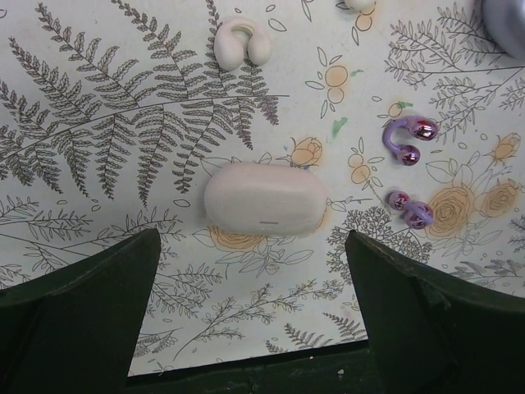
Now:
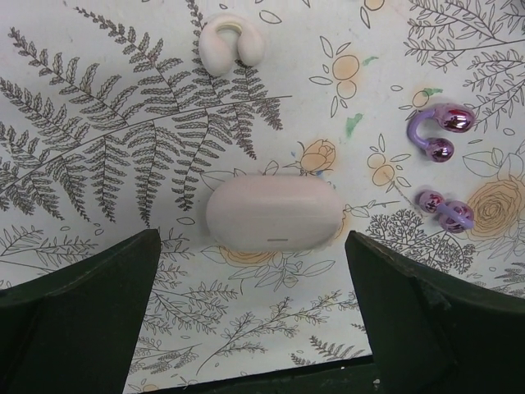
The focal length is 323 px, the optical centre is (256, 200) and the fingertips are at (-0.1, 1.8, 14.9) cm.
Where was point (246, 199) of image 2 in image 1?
[244, 182]
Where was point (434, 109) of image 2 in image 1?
[406, 119]
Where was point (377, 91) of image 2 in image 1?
[361, 100]
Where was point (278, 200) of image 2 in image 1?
[272, 186]
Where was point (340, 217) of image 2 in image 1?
[323, 209]
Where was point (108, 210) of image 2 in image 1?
[108, 187]
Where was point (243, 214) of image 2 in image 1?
[240, 196]
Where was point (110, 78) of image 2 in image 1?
[127, 61]
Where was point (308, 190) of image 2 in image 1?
[299, 181]
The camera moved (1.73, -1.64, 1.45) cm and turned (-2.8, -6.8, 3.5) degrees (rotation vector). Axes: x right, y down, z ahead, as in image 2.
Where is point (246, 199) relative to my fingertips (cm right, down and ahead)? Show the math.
Same point in image 1: (244, 182)
Lens distortion: small
Without the rotation = (244, 182) rotated by (2.8, 6.8, -3.5) degrees = (281, 166)
Shift in x = 281 - 246 = 35 px
Pixels from centre = 281 - 256 = 25 px
Depth = (focal length * move right - pixels from centre * move ahead) / shift = (323 * 1.73 - 25 * 1.45) / 35 = (558.79 - 36.25) / 35 = 522.54 / 35 = 14.9 cm
Right of the camera = (x - centre x) * depth / focal length = (246 - 256) * 14.9 / 323 = -0.5 cm
Down from the camera = (y - centre y) * depth / focal length = (199 - 200) * 14.9 / 323 = 0.0 cm
From the fingertips = (right, down, depth) - fingertips = (-0.5, 0.0, 14.9) - (-0.1, 1.8, 14.9) = (-0.4, -1.8, 0.0) cm
Between the fingers? maybe
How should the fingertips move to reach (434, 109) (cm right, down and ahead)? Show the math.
Same point in image 1: (406, 119)
Lens distortion: small
Without the rotation = (406, 119) rotated by (2.8, 6.8, -3.5) degrees = (452, 85)
Shift in y = 85 - 109 = -24 px
Pixels from centre = 85 - 200 = -115 px
Depth = (focal length * move down - pixels from centre * move ahead) / shift = (323 * (-1.64) - (-115) * 1.45) / (-24) = (-529.72 - (-166.75)) / (-24) = -362.97 / (-24) = 15.1 cm
Right of the camera = (x - centre x) * depth / focal length = (434 - 256) * 15.1 / 323 = 8.3 cm
Down from the camera = (y - centre y) * depth / focal length = (109 - 200) * 15.1 / 323 = -4.3 cm
From the fingertips = (right, down, depth) - fingertips = (8.3, -4.3, 15.1) - (-0.1, 1.8, 14.9) = (8.4, -6.1, 0.2) cm
Between the fingers? no
